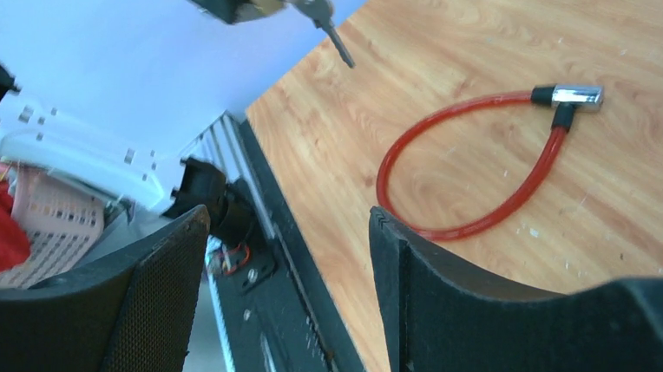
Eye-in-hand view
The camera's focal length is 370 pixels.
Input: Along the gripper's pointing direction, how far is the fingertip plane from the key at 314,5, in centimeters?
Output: 2.4
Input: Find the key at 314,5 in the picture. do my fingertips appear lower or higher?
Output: lower
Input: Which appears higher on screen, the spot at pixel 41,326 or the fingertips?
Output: the fingertips
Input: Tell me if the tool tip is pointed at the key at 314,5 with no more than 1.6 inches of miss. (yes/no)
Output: no
